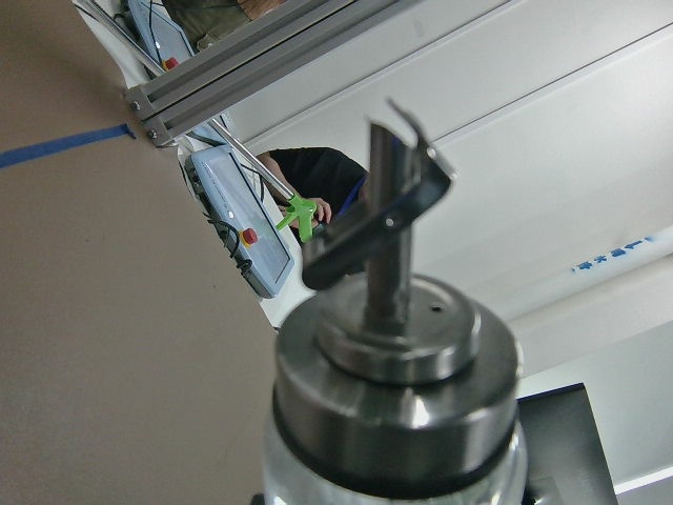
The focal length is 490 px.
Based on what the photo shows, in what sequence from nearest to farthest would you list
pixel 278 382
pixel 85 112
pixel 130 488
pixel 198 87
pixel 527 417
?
pixel 278 382
pixel 130 488
pixel 85 112
pixel 198 87
pixel 527 417

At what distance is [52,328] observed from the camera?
303 mm

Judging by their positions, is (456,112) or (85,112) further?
(456,112)

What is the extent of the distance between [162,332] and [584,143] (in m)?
2.485

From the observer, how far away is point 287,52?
19.26 inches

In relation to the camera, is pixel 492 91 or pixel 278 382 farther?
pixel 492 91

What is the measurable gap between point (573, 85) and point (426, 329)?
253.1 cm

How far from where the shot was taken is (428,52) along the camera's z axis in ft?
7.447

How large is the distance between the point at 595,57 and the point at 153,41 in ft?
7.042

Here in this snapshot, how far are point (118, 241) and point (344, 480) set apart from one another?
31.1 cm

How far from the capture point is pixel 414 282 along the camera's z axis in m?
0.219

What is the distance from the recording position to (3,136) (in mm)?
335

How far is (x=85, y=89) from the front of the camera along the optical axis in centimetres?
45.7

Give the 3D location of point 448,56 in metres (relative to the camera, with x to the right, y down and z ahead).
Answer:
(0.517, -0.909, 2.271)

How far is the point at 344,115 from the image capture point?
2.373 m

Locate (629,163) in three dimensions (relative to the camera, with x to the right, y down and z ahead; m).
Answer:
(1.458, -0.437, 2.427)

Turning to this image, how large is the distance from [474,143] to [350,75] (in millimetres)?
695

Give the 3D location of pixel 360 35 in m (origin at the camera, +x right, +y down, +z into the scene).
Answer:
(0.022, -0.215, 0.484)

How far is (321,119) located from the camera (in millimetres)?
2384

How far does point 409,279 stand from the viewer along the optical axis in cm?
19.0

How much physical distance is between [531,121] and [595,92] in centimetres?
32.1

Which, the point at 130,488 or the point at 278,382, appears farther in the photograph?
the point at 130,488

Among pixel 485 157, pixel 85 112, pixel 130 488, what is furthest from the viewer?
pixel 485 157
